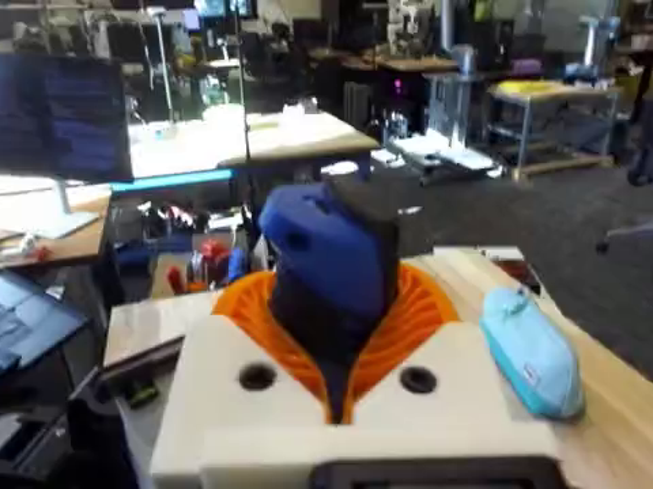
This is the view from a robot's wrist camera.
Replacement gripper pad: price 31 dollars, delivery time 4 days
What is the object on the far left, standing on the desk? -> A computer monitor
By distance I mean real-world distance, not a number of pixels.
What's the as-the-crow-flies distance from pixel (652, 237) to pixel (508, 116)? -> 1.45 m
Distance, the point located at (336, 265) to pixel (566, 284)? -> 2.61 m
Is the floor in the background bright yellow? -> No, it's dark grey.
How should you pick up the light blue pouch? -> Grip it gently around its middle, since it looks soft and could be squashed.
Depth order question: does the point located at (336, 265) come after pixel (395, 170) going away from the camera? Write 1 for yes and 0 for no. -> 0
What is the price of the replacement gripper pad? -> 31 dollars
